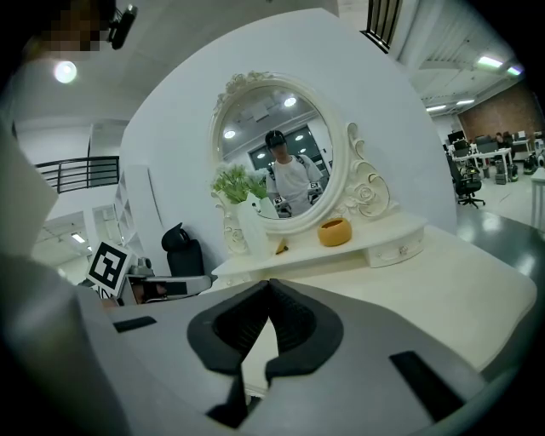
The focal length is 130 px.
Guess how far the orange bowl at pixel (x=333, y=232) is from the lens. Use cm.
32.2
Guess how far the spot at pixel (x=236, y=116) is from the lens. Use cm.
47.8
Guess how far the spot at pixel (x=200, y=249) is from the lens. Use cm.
69.3
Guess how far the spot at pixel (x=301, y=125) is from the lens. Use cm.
41.7
